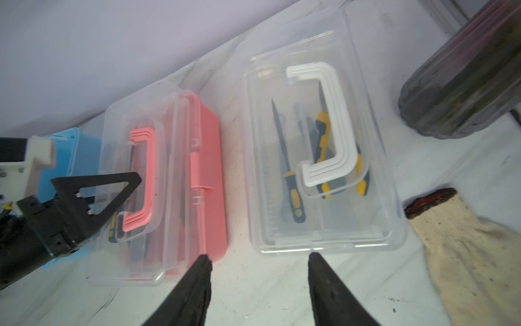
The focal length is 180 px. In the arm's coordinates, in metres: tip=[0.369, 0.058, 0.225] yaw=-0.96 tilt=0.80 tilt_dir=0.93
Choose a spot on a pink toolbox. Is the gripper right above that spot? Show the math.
Pink toolbox: at (161, 139)
Spot straight below the gripper: (299, 234)
Error right in the image ~ -0.176 m
Error up in the image ~ 0.123 m
Image right, in the arm's axes = (cos(yaw), sin(yaw)) = (cos(-0.96), sin(-0.96)) = (0.574, -0.819)
Image up, in the arm's axes = (-sin(yaw), cos(yaw)) = (0.819, 0.574)
Move = error right * image right + error up * image up = -0.176 * (0.574, -0.819) + 0.123 * (0.819, 0.574) = (0.000, 0.215) m
New position = tip + move = (0.369, 0.058) + (0.000, 0.215) = (0.369, 0.273) m
Distance to move = sqrt(0.000**2 + 0.215**2) = 0.215 m
Lined up (within 0.02 m)? 0.215 >= 0.02, so no
